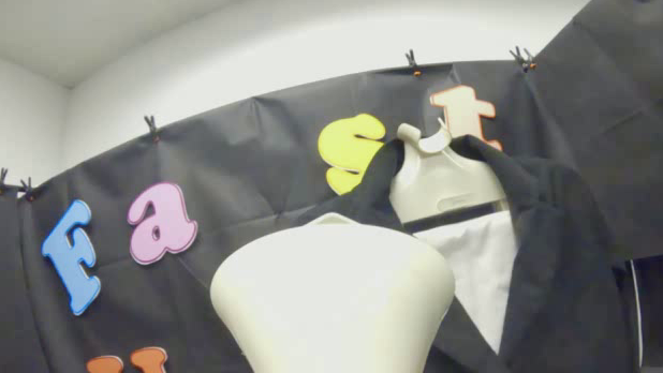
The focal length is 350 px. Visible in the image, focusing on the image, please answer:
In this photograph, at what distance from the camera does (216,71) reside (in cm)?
103.9

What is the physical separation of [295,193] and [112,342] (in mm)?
696

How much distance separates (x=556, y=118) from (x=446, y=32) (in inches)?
19.75

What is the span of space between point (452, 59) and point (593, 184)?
610 mm

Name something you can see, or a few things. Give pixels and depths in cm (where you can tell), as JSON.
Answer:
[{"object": "dark jacket", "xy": [568, 304]}, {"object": "pale mannequin-style hanger", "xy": [443, 181]}, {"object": "cream garment steamer", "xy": [336, 336], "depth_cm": 9.8}]

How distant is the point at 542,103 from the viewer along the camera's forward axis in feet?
2.94

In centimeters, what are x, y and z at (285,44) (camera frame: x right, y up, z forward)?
(-15.4, 56.0, 106.3)

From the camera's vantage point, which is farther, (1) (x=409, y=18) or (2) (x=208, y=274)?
(1) (x=409, y=18)

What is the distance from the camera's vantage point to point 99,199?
867 mm

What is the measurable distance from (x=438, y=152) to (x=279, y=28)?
0.99 meters

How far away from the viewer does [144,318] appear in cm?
74.1

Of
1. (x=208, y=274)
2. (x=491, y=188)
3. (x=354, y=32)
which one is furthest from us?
(x=354, y=32)

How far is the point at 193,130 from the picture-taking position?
0.92 meters

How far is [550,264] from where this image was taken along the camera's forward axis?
0.914ft

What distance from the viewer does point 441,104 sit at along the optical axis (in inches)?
36.51

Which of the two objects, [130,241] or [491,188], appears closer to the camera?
[491,188]

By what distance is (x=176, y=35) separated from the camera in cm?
116.0

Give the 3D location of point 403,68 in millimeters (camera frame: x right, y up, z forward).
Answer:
(206, 425, 979)
